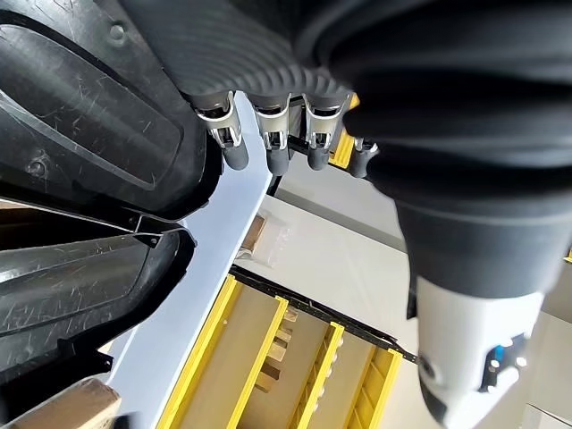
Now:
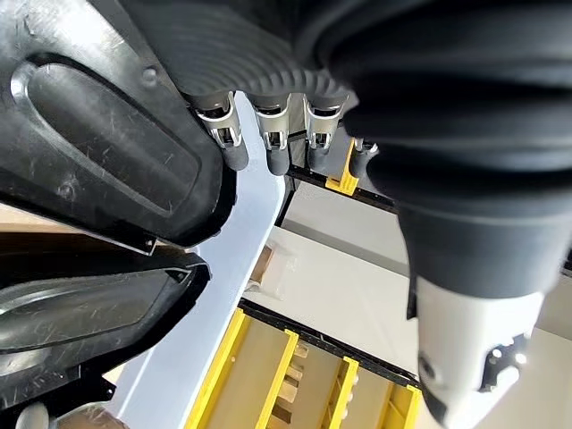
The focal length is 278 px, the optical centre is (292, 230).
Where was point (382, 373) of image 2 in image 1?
[365, 337]
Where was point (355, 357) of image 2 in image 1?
[341, 323]
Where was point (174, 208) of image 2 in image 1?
[157, 180]
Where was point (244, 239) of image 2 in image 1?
[233, 210]
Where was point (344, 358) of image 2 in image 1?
[331, 323]
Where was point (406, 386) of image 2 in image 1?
[387, 349]
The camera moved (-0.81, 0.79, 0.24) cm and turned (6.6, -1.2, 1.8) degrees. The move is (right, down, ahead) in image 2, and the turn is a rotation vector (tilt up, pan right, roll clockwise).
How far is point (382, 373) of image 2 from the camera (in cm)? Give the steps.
Same point in image 1: (365, 337)
Lens distortion: small
With the camera's turn undone = (365, 337) rotated by (-6.6, 1.2, -1.8) degrees = (379, 374)
Parallax in x = 379 - 382 = -3 px, too small to triangulate
Estimated depth: about 126.1 cm
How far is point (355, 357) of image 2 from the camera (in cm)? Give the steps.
Same point in image 1: (341, 323)
Lens distortion: small
With the camera's turn undone = (341, 323) rotated by (-6.6, 1.2, -1.8) degrees = (353, 359)
Parallax in x = 353 - 355 = -2 px, too small to triangulate
Estimated depth: about 126.4 cm
